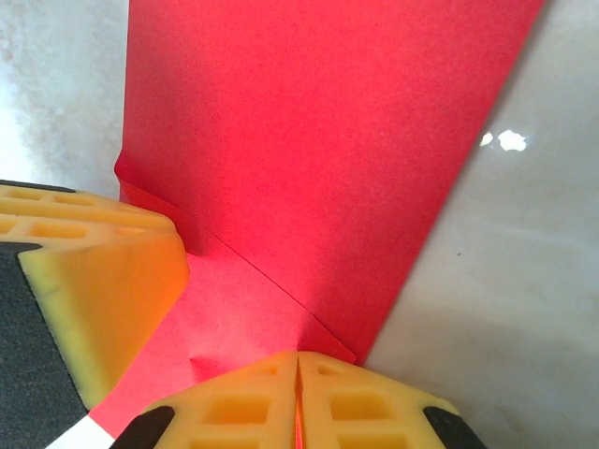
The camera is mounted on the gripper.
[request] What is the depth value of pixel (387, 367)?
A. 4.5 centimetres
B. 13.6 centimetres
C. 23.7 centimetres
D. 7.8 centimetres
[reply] D
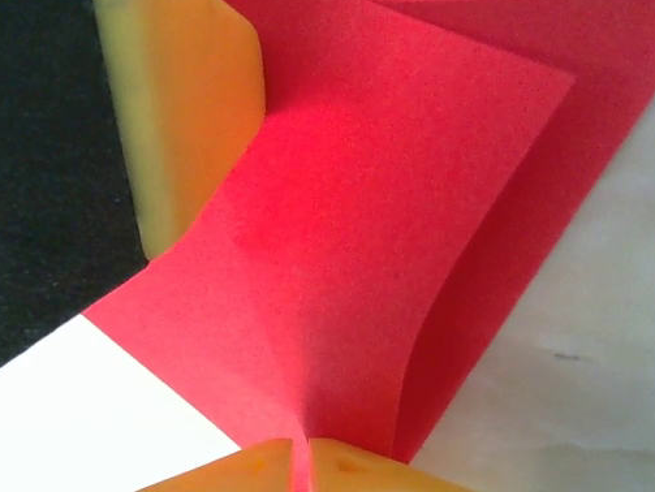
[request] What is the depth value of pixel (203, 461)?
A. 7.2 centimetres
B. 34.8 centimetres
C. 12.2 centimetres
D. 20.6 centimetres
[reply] C
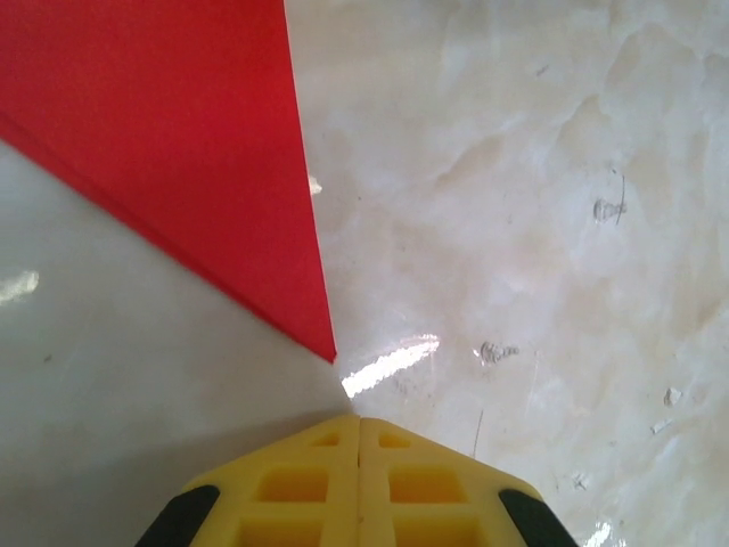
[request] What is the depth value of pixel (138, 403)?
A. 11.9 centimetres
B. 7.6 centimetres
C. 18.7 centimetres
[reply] B
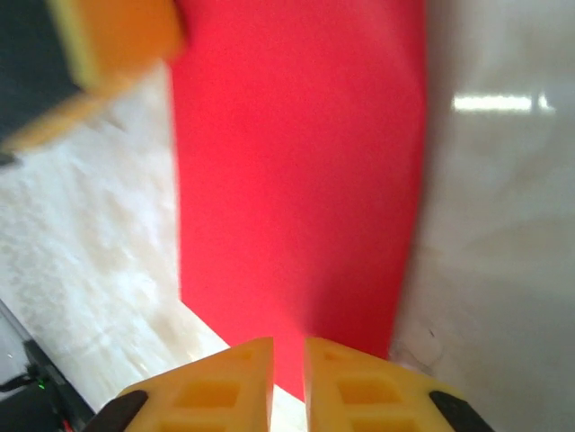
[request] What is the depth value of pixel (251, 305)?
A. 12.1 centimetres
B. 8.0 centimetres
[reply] A
